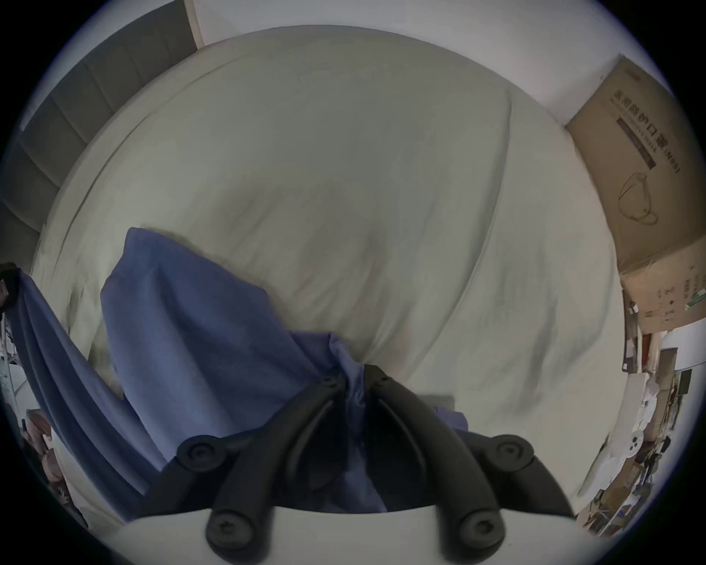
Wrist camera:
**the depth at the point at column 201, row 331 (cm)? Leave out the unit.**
9.8

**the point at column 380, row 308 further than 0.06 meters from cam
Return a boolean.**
true

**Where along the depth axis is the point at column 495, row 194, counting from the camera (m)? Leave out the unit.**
0.143

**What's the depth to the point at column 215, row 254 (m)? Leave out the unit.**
0.110

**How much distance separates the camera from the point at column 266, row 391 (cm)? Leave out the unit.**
9.4

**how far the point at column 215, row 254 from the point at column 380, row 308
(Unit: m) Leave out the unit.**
0.104

